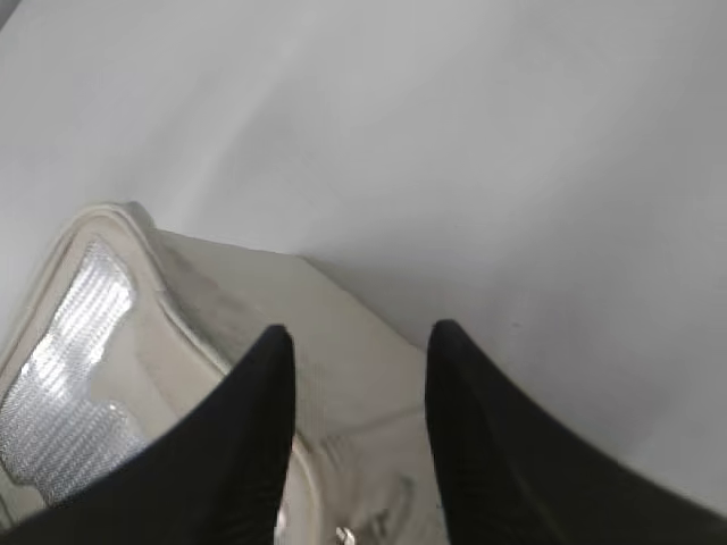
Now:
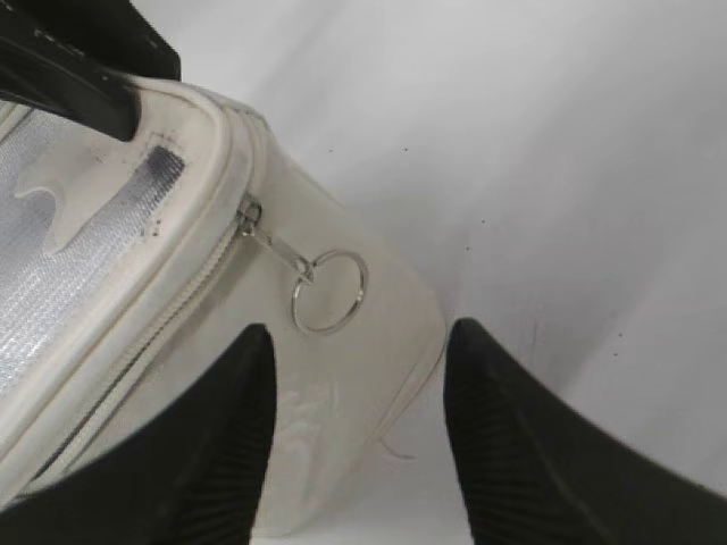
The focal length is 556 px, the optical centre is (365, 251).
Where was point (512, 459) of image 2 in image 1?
on the gripper
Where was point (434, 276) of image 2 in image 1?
hidden
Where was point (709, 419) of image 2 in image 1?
out of view
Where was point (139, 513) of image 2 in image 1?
on the gripper
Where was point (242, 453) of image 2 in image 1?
on the gripper
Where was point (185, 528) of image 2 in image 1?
on the gripper
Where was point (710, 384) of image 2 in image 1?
out of view
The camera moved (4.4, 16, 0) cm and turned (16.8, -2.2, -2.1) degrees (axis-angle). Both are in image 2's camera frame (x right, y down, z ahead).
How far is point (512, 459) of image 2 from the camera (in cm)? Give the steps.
In image 1: it moves with the camera, so can't triangulate
Estimated depth ≈ 7.7 cm
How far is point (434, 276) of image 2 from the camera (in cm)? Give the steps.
In image 1: hidden, so can't triangulate
Estimated depth ≈ 28.4 cm
